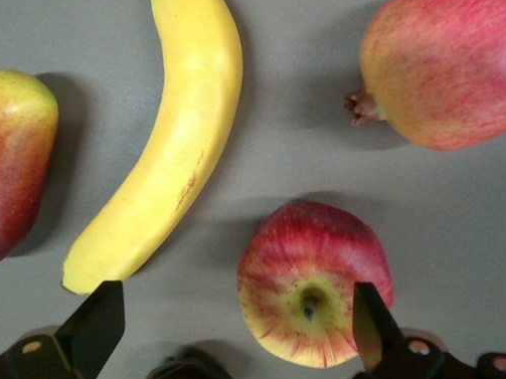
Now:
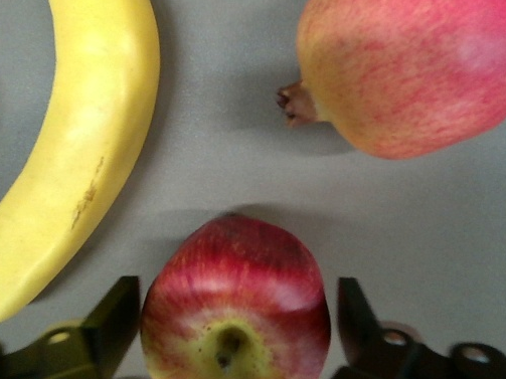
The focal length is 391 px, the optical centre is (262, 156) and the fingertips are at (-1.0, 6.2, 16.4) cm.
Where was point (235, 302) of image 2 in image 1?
[319, 264]
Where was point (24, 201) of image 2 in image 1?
[139, 187]
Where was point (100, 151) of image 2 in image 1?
[201, 146]
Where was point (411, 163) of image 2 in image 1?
[458, 153]
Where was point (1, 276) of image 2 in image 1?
[119, 248]
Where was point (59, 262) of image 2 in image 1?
[161, 239]
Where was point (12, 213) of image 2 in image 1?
[130, 197]
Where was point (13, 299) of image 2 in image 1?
[126, 267]
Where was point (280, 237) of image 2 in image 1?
[345, 216]
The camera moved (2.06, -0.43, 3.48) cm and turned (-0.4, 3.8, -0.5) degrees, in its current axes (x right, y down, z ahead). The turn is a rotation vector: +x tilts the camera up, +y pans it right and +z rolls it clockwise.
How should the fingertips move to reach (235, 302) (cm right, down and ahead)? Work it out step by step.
Same point in image 1: (319, 264)
Lens distortion: small
With the camera's turn undone = (319, 264) rotated by (0.4, -3.8, 0.5) degrees = (292, 261)
Shift in x = 292 − 235 = 57 px
Pixels from centre = 292 − 262 = 30 px
Depth = (focal length × move right − pixels from centre × move ahead) ÷ shift = (391 × 2.06 − 30 × 3.48) ÷ 57 = (805.46 − 104.4) ÷ 57 = 701.06 ÷ 57 = 12.3 cm
Right of the camera = (x − centre x) × depth ÷ focal length = (235 − 262) × 12.3 ÷ 391 = -0.8 cm
Down from the camera = (y − centre y) × depth ÷ focal length = (302 − 156) × 12.3 ÷ 391 = 4.6 cm
From the fingertips = (right, down, depth) − fingertips = (-0.8, 4.6, 12.3) − (-1.0, 6.2, 16.4) = (0.2, -1.6, -4.1) cm
Between the fingers? no
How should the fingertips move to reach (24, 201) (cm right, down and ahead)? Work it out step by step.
Same point in image 1: (139, 187)
Lens distortion: small
With the camera's turn undone = (139, 187) rotated by (0.4, -3.8, 0.5) degrees = (110, 184)
Shift in x = 110 − 24 = 86 px
Pixels from centre = 110 − 262 = -152 px
Depth = (focal length × move right − pixels from centre × move ahead) ÷ shift = (391 × 2.06 − (-152) × 3.48) ÷ 86 = (805.46 − (-528.96)) ÷ 86 = 1334.42 ÷ 86 = 15.5 cm
Right of the camera = (x − centre x) × depth ÷ focal length = (24 − 262) × 15.5 ÷ 391 = -9.4 cm
Down from the camera = (y − centre y) × depth ÷ focal length = (201 − 156) × 15.5 ÷ 391 = 1.8 cm
From the fingertips = (right, down, depth) − fingertips = (-9.4, 1.8, 15.5) − (-1.0, 6.2, 16.4) = (-8.4, -4.4, -0.9) cm
Between the fingers? no
